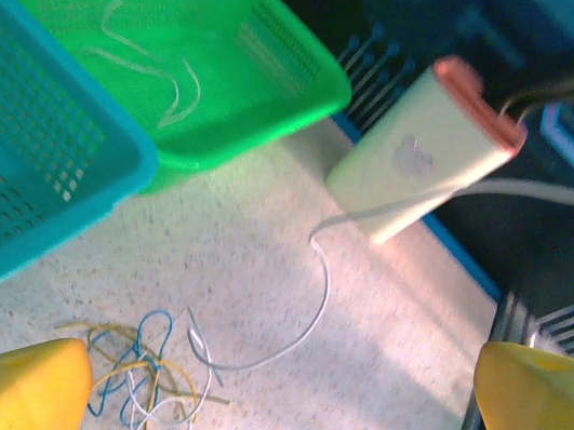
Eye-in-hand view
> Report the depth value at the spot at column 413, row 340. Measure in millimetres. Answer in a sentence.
Looking through the camera, the spot at column 413, row 340 is about 500 mm away.
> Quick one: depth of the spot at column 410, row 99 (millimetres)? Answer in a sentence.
From the lens, the spot at column 410, row 99 is about 465 mm away.
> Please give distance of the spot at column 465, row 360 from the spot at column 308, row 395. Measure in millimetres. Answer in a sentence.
The distance from the spot at column 465, row 360 to the spot at column 308, row 395 is 259 mm.
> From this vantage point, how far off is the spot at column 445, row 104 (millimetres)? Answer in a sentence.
The spot at column 445, row 104 has a depth from the camera of 439 mm.
